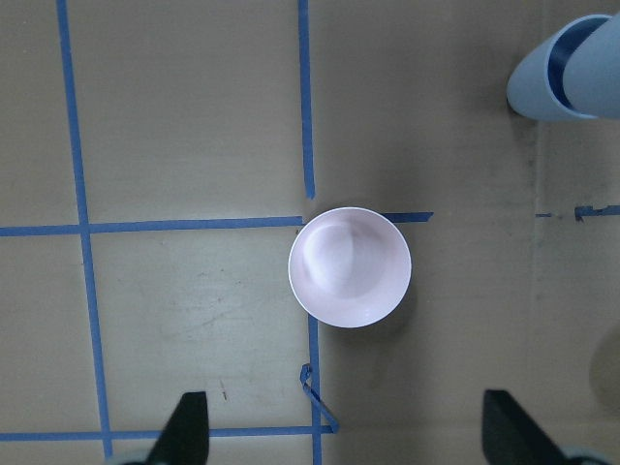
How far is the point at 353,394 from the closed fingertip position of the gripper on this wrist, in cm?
36.4

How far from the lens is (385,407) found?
503mm

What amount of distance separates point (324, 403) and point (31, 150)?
412 millimetres

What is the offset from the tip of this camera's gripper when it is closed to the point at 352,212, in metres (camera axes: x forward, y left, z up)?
(0.280, -0.025, 0.077)

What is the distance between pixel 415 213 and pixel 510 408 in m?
0.35

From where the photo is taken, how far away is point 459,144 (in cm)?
46.1

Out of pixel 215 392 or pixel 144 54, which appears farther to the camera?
pixel 215 392

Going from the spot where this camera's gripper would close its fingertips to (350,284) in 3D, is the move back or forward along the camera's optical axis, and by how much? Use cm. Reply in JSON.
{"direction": "forward", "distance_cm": 31.9}

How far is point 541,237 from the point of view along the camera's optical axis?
47.4cm

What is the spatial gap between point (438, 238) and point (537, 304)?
13.2 cm

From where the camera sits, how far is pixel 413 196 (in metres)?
0.47

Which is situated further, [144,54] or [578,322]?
[578,322]

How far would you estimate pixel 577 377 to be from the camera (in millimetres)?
498

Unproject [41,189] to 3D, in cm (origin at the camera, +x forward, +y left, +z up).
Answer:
(46.7, 28.5, 4.4)

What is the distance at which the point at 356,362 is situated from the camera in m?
0.50

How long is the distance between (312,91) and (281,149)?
0.217 feet

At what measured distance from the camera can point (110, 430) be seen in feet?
1.67

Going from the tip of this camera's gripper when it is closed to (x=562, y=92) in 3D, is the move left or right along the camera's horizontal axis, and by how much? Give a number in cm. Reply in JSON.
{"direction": "right", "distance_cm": 19.2}

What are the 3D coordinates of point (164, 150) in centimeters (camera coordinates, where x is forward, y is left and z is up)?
(46.1, 15.4, 8.4)

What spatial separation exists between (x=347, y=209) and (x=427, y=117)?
0.422 ft

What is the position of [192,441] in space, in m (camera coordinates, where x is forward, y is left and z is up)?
(0.126, 0.034, -0.059)

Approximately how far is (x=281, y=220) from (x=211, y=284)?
4.05 inches

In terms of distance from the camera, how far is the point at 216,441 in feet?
1.67

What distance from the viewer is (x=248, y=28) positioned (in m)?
0.44

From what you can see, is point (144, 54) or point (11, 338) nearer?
point (144, 54)
